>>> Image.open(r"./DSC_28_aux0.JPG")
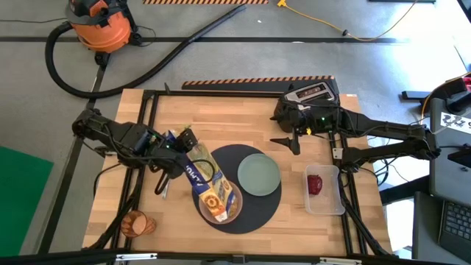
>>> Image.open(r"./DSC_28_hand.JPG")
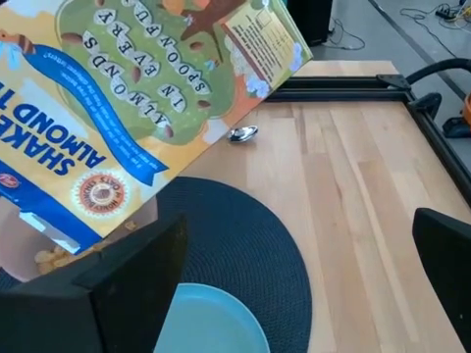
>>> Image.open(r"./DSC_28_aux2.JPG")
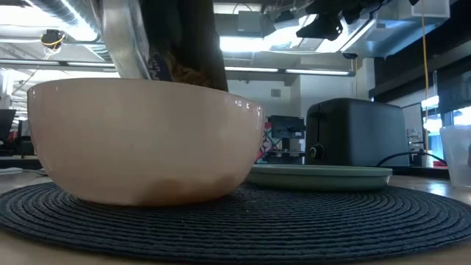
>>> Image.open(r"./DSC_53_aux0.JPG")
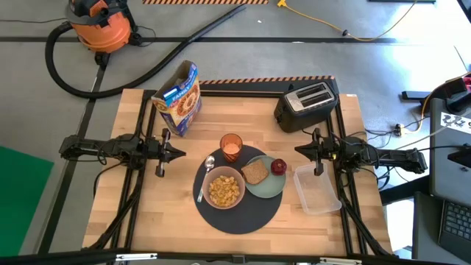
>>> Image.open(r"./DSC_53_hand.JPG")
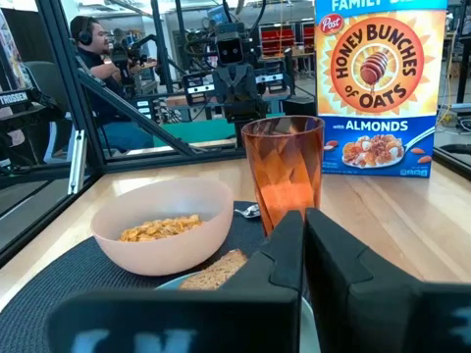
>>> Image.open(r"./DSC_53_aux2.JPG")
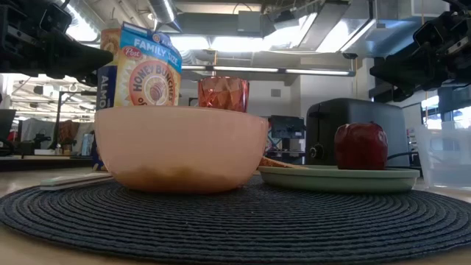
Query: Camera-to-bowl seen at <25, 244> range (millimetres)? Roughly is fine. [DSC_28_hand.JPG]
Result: 440
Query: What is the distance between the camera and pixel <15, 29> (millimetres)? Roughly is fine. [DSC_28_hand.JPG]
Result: 257
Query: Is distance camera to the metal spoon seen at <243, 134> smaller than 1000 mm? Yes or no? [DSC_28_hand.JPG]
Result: yes
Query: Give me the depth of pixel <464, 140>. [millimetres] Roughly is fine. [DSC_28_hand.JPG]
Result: 1832
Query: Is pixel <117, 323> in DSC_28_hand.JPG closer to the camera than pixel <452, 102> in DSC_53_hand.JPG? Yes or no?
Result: yes
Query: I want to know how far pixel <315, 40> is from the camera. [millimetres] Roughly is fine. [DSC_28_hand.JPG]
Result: 2905
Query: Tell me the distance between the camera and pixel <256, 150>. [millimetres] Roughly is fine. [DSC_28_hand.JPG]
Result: 572
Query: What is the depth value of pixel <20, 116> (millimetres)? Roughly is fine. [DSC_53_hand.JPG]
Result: 821
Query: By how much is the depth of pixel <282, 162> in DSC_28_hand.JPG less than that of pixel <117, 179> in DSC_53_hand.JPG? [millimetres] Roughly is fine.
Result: 199
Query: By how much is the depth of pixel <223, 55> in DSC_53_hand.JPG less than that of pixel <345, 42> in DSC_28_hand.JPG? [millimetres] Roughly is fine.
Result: 2351
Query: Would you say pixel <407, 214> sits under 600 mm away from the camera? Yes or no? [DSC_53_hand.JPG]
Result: yes
